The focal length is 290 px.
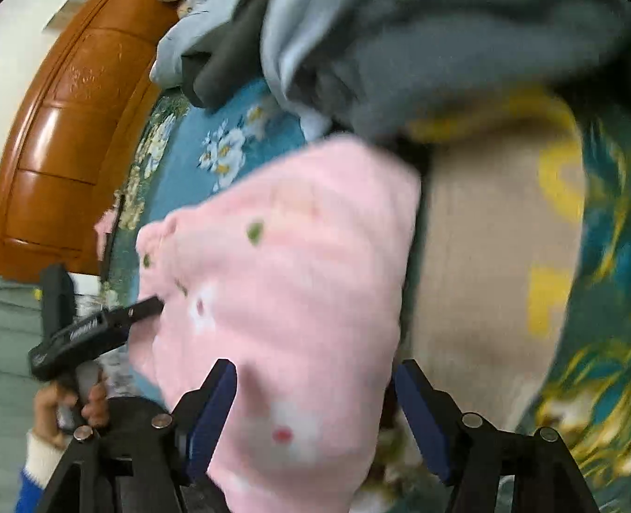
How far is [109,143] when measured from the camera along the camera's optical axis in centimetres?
85.1

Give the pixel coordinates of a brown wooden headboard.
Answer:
[73,133]

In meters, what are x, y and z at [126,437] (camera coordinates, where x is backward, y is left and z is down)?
(-0.058, 0.057, 0.052)

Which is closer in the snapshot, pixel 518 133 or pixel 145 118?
pixel 518 133

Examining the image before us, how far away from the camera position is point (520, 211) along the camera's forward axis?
12.9cm

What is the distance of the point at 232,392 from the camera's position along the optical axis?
0.103m

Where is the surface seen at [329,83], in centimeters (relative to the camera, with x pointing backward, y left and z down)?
(-15.0, -0.8, -10.6)

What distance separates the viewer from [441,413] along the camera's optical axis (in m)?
0.073

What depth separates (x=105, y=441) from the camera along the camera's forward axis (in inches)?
2.15

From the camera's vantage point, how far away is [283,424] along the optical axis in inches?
4.32

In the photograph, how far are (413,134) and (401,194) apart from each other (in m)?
0.036

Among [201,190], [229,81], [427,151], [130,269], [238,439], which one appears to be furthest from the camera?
[130,269]

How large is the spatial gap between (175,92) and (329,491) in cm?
100.9

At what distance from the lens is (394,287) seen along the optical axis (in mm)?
135

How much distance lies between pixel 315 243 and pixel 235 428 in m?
0.097

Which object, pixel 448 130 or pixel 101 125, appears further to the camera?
pixel 101 125

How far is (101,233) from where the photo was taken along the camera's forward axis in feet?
2.893

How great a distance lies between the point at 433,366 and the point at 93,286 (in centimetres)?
120.5
